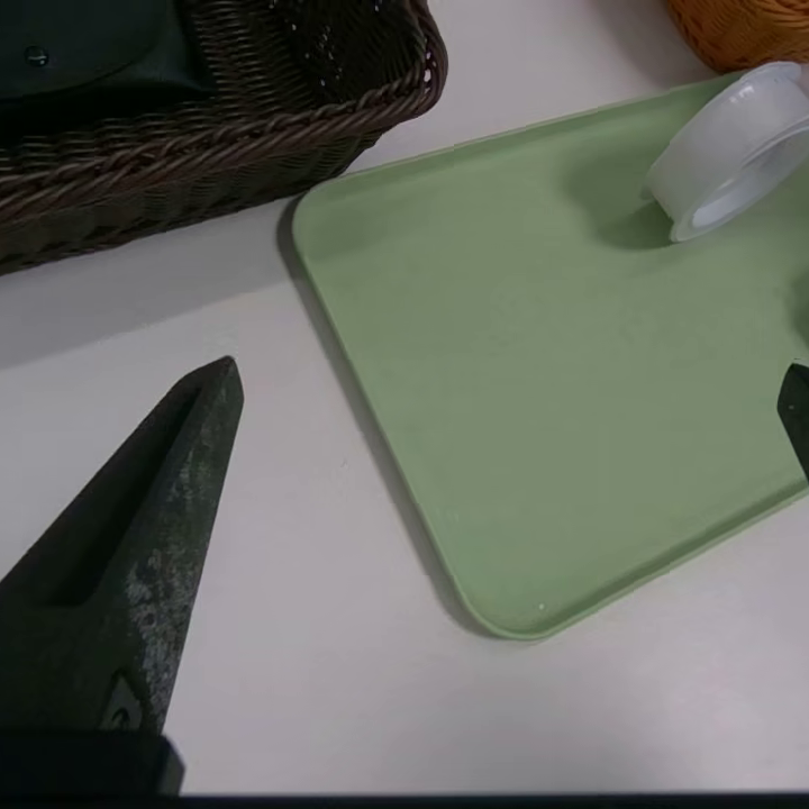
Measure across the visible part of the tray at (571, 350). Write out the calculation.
Real size ≈ 27.1 cm
Edge pixels: (545, 124), (734, 530)
Size in the image = √((734 - 545)² + (530 - 124)²) = 448 px
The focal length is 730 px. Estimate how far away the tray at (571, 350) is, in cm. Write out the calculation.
Depth = focal length · real size / size in the image = 730 · 27.1 / 448 = 44.2 cm
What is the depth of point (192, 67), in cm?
39.2
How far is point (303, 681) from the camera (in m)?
0.325
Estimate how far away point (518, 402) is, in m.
0.391
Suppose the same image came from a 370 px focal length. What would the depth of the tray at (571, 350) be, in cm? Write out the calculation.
Depth = focal length · real size / size in the image = 370 · 27.1 / 448 = 22.4 cm
